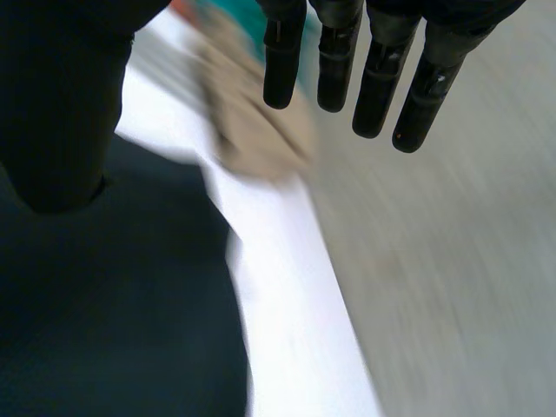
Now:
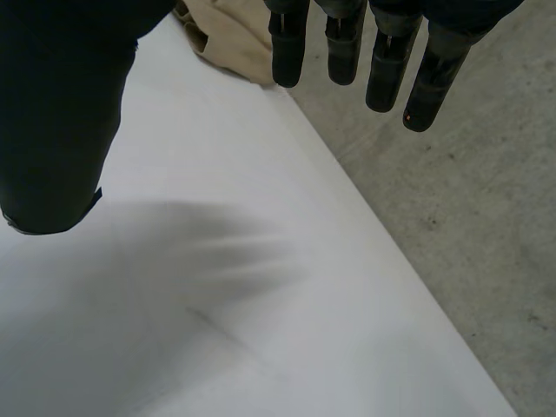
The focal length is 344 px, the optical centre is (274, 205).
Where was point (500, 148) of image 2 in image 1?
[512, 334]
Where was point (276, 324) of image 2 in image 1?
out of view
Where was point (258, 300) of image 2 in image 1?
out of view
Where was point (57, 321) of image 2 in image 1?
out of view
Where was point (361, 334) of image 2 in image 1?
out of view
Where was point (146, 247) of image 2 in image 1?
out of view
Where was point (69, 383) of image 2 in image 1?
out of view
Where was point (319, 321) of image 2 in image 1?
out of view
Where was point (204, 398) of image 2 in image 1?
out of view
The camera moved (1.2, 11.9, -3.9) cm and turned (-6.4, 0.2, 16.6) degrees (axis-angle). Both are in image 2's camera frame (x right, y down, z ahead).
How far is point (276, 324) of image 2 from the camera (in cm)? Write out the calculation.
Match in image 1: out of view, so can't triangulate
Estimated depth ≈ 23.3 cm
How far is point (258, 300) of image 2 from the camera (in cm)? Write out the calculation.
Match in image 1: out of view, so can't triangulate
Estimated depth ≈ 23.5 cm
